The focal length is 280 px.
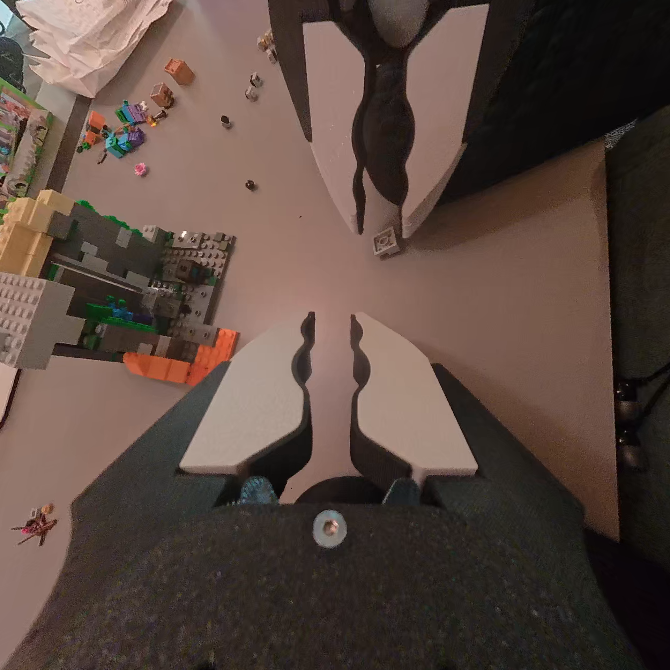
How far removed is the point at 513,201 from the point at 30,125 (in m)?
0.65

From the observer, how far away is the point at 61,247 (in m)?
0.20

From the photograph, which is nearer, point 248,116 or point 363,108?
point 363,108

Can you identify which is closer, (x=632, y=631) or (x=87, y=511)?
(x=87, y=511)

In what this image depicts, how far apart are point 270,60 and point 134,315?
0.902 ft

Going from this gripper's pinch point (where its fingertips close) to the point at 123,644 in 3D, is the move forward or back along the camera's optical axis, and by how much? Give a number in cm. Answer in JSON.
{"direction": "back", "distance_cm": 10.6}

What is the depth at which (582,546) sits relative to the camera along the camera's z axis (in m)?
0.05

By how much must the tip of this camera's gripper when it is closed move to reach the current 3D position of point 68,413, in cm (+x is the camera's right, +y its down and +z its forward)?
(-25.7, 8.5, 12.9)

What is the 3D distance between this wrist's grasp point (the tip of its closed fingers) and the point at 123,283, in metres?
0.21

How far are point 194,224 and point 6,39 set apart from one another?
2504 mm

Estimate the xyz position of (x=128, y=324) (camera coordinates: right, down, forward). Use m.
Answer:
(-0.140, -0.007, 0.191)

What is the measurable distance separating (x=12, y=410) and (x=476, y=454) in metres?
0.46

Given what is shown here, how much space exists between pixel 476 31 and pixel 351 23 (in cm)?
5.0

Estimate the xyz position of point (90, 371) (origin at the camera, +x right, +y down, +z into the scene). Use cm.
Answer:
(-23.9, 3.6, 27.5)

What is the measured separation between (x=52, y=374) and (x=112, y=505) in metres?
0.35

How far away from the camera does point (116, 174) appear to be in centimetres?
33.6

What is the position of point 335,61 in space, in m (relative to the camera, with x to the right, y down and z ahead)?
(0.000, -0.113, 0.116)

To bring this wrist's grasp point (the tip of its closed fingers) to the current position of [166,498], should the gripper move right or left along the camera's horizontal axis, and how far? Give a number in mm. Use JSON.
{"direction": "left", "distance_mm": 32}

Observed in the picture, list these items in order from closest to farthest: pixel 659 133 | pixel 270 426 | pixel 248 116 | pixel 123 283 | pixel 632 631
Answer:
pixel 270 426 → pixel 632 631 → pixel 659 133 → pixel 123 283 → pixel 248 116

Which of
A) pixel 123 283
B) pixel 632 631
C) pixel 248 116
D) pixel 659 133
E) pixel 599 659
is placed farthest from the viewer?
pixel 248 116

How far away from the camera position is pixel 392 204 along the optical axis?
0.20 meters

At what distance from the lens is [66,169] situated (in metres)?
0.39

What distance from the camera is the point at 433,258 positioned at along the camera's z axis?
0.18 meters

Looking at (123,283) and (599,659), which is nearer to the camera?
(599,659)

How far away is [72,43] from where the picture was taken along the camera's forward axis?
36.2cm

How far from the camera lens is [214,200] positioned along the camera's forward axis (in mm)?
263

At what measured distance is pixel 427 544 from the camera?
0.05 m
